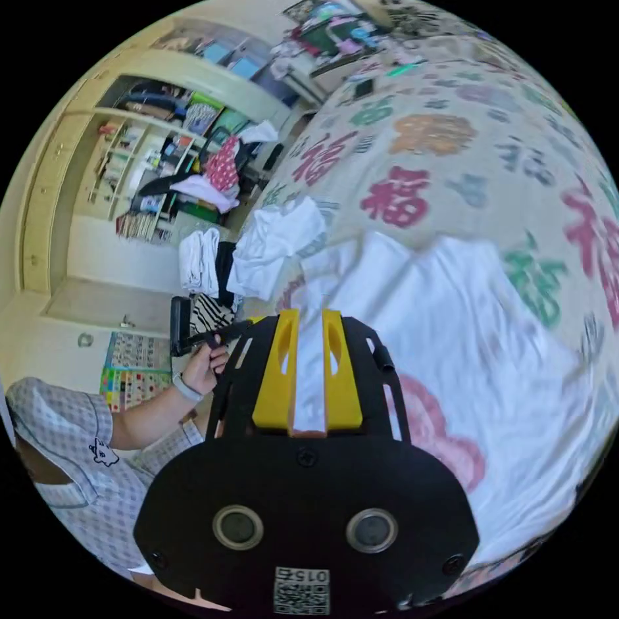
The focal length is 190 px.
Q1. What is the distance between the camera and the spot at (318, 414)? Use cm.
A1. That's 21.9 cm.

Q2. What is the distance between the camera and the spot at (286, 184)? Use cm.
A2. That's 43.9 cm.

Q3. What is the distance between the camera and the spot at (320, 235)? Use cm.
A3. That's 30.0 cm.

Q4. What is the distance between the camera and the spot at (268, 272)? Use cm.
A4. That's 35.5 cm.

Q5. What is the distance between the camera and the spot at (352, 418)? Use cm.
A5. That's 5.9 cm.

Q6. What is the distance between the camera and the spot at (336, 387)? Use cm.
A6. That's 7.0 cm.

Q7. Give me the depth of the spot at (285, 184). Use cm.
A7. Looks like 44.2 cm.

